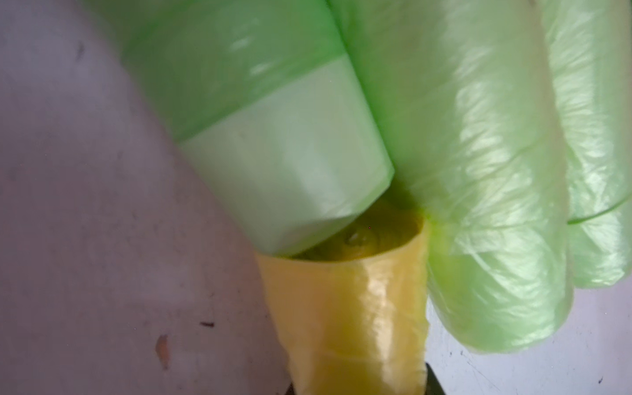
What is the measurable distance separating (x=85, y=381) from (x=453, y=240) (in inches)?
3.85

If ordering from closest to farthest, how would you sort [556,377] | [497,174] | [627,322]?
[497,174] → [556,377] → [627,322]

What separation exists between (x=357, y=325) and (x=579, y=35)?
9.2cm

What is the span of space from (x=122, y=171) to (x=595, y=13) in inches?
5.02

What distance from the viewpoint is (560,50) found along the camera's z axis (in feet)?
0.245

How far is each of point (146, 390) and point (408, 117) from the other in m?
0.096

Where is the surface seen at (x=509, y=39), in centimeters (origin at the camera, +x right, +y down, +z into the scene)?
(3.8, -2.9, 5.5)

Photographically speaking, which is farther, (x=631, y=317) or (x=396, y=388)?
(x=631, y=317)

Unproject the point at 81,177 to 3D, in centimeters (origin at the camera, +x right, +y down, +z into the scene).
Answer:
(-5.2, -0.4, 7.6)

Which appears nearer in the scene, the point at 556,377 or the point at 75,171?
the point at 75,171

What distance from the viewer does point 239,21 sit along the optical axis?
5.1 centimetres

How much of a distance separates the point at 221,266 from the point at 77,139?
4.3cm

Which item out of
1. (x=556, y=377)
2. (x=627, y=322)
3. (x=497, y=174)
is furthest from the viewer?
(x=627, y=322)

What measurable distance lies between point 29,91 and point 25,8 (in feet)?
0.049

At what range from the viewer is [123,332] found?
8.2cm

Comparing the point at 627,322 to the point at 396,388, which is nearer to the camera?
the point at 396,388

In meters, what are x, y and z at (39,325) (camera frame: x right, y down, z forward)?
(-0.063, 0.028, 0.076)

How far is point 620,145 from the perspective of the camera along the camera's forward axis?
8.4 centimetres

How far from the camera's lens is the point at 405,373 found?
0.205 feet

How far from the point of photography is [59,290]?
0.252ft

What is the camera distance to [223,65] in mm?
51

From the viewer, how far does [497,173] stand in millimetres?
61

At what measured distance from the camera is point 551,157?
6.6 centimetres
